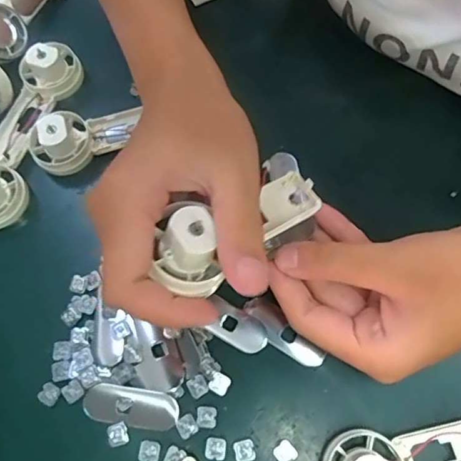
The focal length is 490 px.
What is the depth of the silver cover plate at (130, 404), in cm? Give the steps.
Edges: (83, 400), (179, 415)
Physical size ≈ 5.2 cm
Apparent size = √((179 − 83)² + (415 − 400)²) = 97 px
Distance from the camera = focal length × physical size / apparent size = 490 × 5.2 / 97 = 26.3 cm
